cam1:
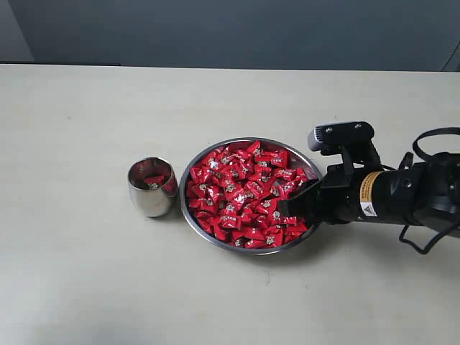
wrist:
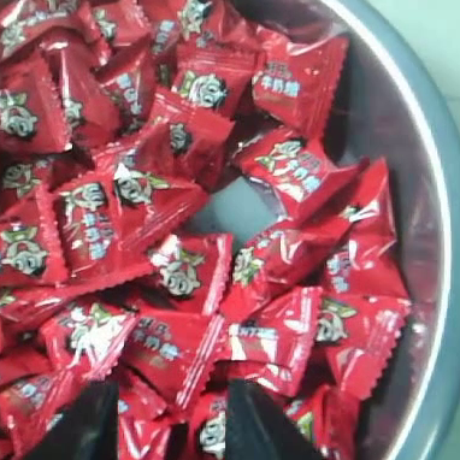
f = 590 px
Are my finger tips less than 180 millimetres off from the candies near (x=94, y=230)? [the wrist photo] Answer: yes
